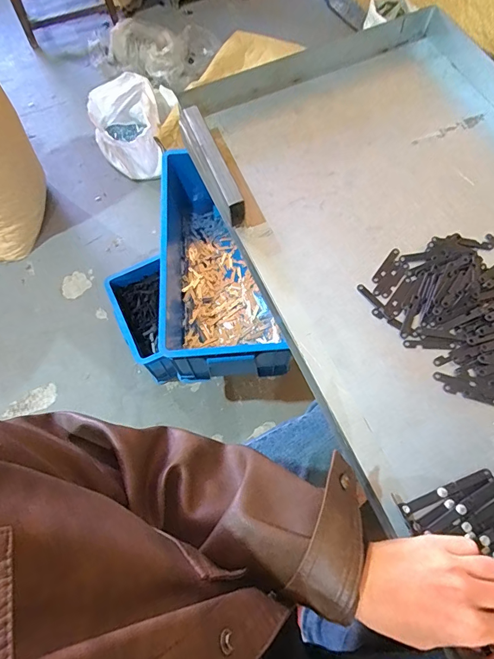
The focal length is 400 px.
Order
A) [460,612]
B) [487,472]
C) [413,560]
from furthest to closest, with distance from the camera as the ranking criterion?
[487,472]
[413,560]
[460,612]

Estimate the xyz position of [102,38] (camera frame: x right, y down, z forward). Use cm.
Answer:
(-83.9, -169.5, 232.4)

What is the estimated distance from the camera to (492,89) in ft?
1.80

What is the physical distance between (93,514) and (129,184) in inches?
63.83

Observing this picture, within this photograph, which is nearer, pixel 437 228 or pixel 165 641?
pixel 165 641

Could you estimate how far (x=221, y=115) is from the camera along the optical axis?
56.4 centimetres

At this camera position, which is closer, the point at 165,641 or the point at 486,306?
the point at 165,641

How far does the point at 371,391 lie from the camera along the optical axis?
1.289 ft

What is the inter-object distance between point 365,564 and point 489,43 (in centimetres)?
184.2

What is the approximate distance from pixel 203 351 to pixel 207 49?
6.203ft

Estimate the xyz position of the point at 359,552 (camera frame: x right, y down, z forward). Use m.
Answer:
(0.080, 0.158, 0.282)

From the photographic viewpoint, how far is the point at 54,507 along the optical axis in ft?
0.65

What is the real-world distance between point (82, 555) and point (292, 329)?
289 millimetres

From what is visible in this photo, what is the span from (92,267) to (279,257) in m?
1.15

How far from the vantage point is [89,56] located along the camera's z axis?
2067 millimetres

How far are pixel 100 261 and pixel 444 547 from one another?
1.41m

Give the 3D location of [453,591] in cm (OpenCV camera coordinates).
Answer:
(13.8, 17.6, 26.8)

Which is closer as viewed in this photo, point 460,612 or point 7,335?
point 460,612

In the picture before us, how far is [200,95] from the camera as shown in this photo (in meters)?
0.55

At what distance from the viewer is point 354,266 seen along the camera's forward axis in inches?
17.78

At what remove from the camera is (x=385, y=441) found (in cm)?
37.4

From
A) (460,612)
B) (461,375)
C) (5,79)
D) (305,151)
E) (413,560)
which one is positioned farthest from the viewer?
(5,79)

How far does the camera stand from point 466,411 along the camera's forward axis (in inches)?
15.02
